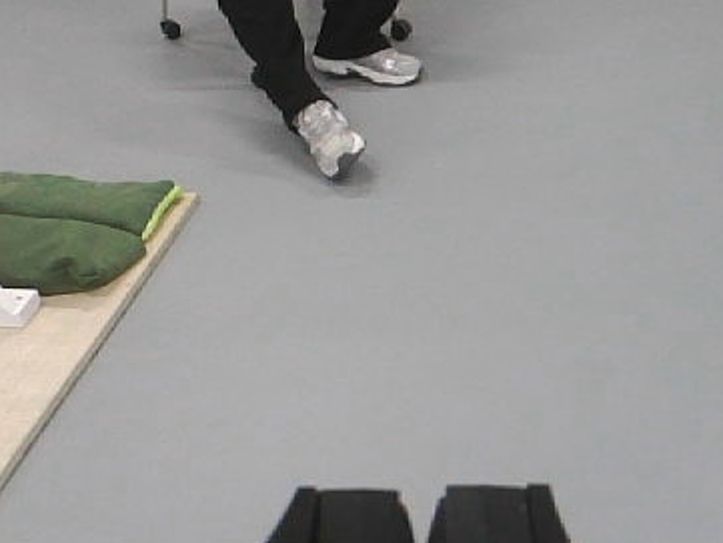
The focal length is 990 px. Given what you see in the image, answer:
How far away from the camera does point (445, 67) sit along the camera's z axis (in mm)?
2532

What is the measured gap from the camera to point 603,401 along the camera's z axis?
4.622ft

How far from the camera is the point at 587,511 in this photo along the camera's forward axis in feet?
4.05

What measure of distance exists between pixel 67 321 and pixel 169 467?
425mm

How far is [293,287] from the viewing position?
1.75 m

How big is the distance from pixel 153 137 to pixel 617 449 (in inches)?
56.42

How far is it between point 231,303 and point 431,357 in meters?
0.39

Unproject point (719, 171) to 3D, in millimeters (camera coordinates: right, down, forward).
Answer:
(708, -198, 1926)

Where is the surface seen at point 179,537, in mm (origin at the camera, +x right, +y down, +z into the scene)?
(-232, 342, 1283)

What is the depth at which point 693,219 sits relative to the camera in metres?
1.79

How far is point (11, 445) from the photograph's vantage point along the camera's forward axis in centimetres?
145.7

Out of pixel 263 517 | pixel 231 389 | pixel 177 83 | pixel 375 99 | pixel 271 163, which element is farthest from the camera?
pixel 177 83

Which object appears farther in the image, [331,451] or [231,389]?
[231,389]

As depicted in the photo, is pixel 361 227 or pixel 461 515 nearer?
pixel 461 515

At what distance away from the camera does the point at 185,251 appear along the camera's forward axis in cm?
190.1

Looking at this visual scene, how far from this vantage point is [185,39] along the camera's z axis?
288.9cm

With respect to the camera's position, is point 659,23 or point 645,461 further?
point 659,23

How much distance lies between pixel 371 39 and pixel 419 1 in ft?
1.90

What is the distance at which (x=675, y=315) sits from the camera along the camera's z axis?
155.8 centimetres

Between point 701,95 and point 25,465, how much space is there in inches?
63.76

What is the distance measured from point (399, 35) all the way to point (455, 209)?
94.5 centimetres

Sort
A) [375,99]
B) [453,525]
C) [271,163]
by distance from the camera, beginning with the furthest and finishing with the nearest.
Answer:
[375,99] → [271,163] → [453,525]

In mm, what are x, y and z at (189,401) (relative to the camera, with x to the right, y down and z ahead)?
(-259, 197, 1518)
